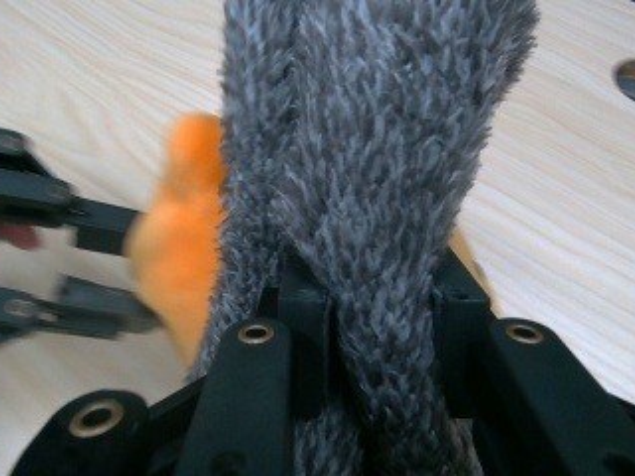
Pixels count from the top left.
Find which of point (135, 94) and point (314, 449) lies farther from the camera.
point (135, 94)
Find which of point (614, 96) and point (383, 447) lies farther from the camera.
point (614, 96)
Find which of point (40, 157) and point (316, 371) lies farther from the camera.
point (40, 157)
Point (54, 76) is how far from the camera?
about 30.2 centimetres
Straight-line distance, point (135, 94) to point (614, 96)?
about 32.8 centimetres
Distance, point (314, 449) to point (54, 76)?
about 32.6 centimetres
